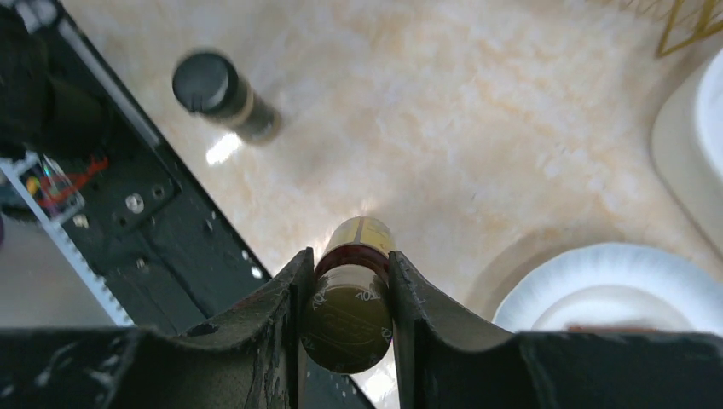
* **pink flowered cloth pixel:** no pink flowered cloth in view
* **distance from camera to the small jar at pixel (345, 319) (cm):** 10
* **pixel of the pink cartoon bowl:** no pink cartoon bowl in view
